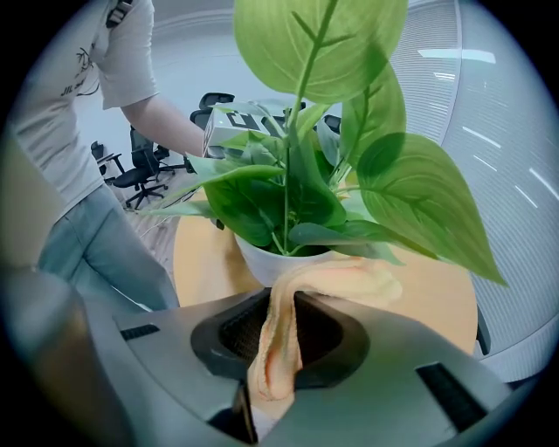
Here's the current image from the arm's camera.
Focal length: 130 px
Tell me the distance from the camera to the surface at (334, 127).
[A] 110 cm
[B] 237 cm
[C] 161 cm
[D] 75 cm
[A]
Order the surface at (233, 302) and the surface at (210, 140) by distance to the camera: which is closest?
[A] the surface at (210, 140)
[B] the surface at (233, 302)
[B]
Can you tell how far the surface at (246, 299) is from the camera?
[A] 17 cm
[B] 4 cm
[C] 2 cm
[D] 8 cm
[D]
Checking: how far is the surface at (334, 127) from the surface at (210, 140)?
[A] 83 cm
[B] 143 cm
[B]
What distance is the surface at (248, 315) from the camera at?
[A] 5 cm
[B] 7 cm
[B]
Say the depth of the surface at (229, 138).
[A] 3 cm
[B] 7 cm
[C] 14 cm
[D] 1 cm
[C]
